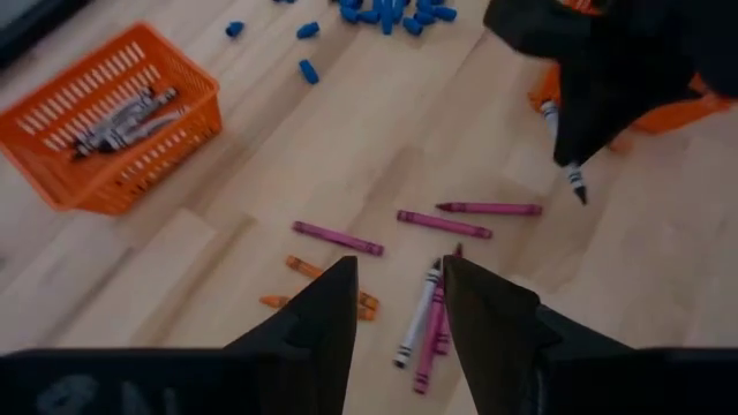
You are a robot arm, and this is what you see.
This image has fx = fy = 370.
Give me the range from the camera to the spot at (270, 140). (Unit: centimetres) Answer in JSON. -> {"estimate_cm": 35.3}
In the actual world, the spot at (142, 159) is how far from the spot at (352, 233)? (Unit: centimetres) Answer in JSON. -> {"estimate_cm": 17.9}
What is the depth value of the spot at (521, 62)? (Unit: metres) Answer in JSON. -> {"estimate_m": 0.391}
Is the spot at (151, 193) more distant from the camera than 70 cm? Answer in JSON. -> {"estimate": false}
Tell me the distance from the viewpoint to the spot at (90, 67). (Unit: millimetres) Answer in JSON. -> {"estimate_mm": 318}
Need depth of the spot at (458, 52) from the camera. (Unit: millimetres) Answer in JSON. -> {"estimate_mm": 395}
